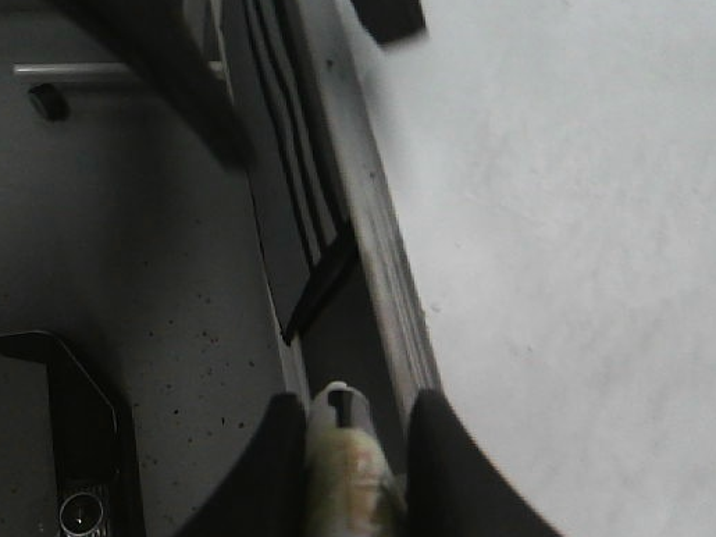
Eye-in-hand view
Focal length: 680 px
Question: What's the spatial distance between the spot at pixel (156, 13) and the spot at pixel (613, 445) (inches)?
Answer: 7.8 inches

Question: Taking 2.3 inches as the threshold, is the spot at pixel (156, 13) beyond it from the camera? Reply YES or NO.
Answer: YES

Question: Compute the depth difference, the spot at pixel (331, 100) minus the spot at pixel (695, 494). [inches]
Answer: 4.1 inches

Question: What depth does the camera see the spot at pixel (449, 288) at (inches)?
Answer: 11.0 inches

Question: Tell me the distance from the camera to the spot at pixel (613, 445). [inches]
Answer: 9.3 inches

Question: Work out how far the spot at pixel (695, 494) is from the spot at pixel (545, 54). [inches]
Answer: 6.6 inches

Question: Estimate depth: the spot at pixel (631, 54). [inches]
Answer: 10.0 inches

